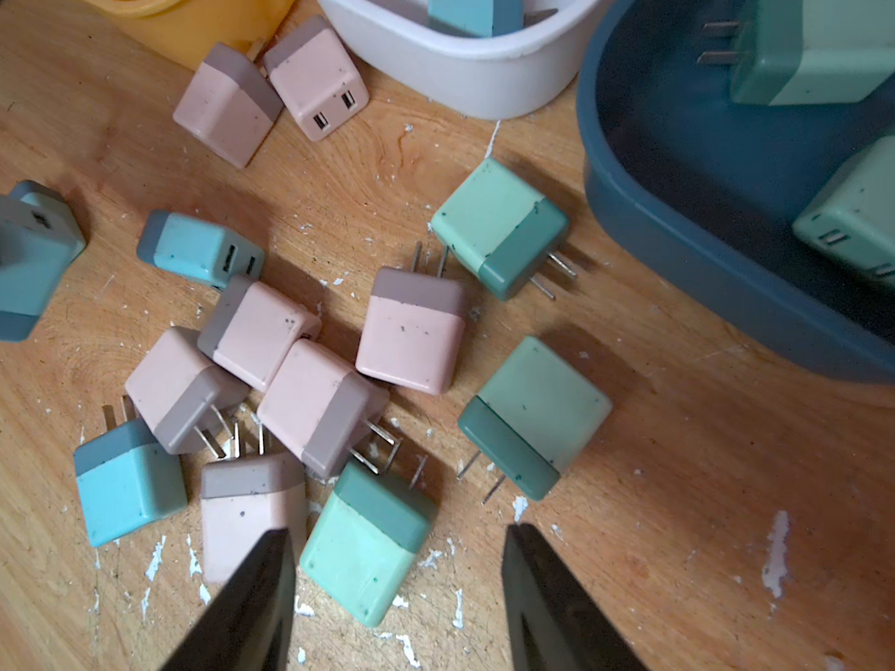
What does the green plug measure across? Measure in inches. approximately 1.6 in
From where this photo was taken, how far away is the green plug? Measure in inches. approximately 6.7 in
